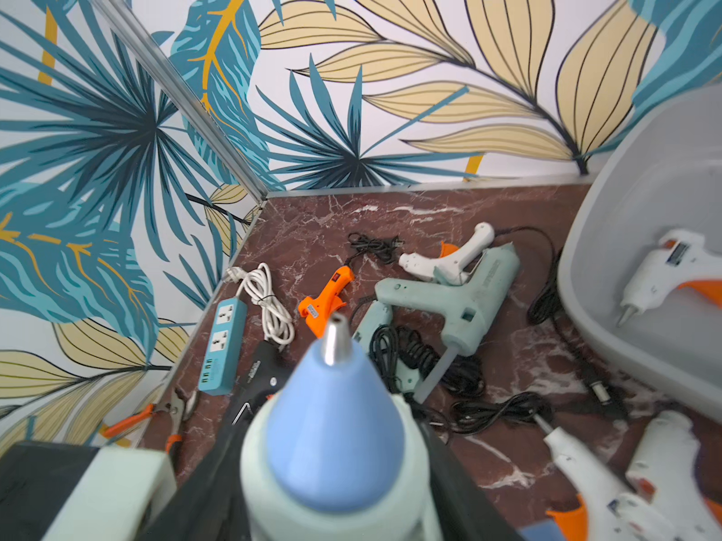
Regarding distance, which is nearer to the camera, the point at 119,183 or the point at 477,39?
the point at 477,39

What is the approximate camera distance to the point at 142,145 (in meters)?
0.534

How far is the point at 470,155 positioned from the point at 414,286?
25.3 cm

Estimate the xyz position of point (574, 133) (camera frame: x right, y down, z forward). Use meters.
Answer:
(0.290, -0.177, 0.455)

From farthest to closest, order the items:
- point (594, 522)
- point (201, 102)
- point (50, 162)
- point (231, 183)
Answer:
point (231, 183) → point (201, 102) → point (50, 162) → point (594, 522)

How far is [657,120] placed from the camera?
0.378 meters

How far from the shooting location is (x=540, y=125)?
1.502 feet

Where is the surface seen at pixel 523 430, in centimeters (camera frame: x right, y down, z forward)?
(16.9, 15.8, 34.8)

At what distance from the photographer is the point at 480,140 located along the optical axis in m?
0.501

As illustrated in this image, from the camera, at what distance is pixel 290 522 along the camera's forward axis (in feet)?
0.209

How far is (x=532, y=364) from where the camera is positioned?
377 millimetres

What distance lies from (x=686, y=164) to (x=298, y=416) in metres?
0.554

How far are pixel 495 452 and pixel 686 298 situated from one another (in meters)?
0.246

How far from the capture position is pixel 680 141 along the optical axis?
0.399 m

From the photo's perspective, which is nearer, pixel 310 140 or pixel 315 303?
pixel 315 303

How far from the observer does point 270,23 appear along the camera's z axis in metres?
0.436

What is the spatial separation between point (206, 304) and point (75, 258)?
0.903ft

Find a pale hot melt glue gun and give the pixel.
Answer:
(336, 421)
